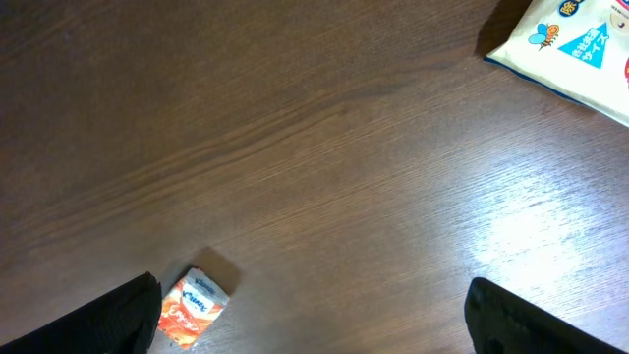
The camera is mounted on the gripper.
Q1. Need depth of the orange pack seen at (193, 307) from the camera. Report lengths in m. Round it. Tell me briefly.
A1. It's 0.34 m away.

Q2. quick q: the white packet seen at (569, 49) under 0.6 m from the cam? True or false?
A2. True

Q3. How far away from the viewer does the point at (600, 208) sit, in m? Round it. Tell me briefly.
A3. 0.30 m or so.

